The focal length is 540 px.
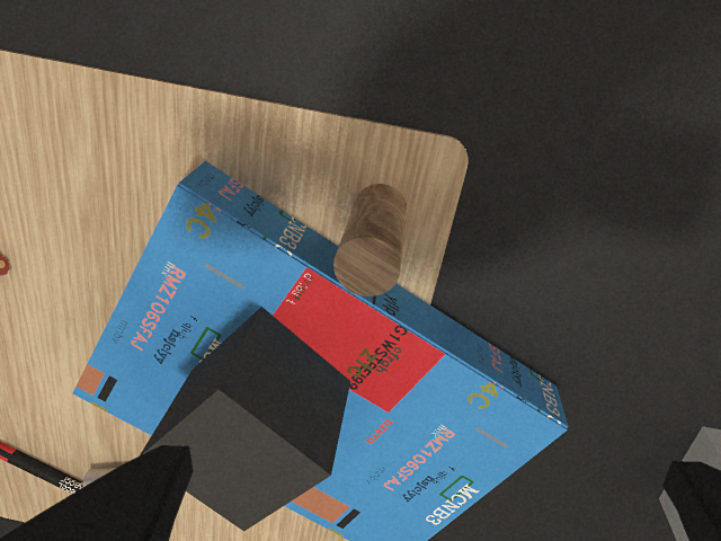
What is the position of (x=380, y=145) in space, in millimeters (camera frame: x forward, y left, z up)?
(204, -7, 47)

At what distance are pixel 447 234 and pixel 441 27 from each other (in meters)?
0.076

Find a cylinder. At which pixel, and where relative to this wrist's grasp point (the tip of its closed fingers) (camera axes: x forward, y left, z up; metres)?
(372,241), offset (0.060, 0.010, 0.048)

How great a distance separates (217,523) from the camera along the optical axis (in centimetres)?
32.5

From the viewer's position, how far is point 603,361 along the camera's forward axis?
0.240 metres

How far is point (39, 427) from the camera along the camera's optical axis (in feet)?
0.994

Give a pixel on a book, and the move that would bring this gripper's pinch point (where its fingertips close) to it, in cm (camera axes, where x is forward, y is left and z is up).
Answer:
(391, 347), offset (10.6, 0.1, 0.8)

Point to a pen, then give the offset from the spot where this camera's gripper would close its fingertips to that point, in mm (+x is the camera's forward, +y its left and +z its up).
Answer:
(39, 469), offset (203, 197, -75)

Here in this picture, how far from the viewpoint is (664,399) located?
0.246 meters

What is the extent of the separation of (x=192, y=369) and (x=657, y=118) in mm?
205

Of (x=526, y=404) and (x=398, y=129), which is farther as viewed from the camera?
(x=526, y=404)

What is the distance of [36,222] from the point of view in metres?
0.238

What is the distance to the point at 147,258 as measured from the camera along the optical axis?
8.22 inches

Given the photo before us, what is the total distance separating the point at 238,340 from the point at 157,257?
46 mm

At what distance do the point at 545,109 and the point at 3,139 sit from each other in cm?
21.3

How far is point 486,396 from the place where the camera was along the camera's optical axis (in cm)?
22.1

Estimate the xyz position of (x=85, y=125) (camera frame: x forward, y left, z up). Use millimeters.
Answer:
(214, 109, 57)

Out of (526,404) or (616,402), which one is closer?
(526,404)

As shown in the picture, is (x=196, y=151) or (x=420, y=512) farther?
(x=420, y=512)

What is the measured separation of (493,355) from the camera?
23.4 cm

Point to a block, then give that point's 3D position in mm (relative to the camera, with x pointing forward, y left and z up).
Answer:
(257, 420), at (175, 33, -48)
